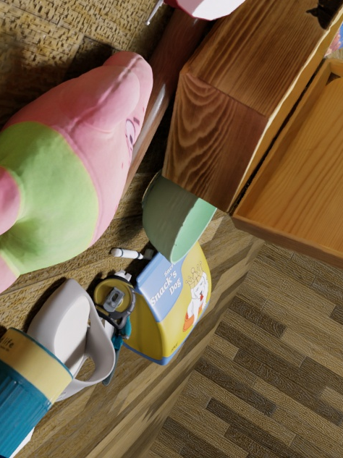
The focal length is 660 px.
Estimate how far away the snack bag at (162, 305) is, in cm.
107.0
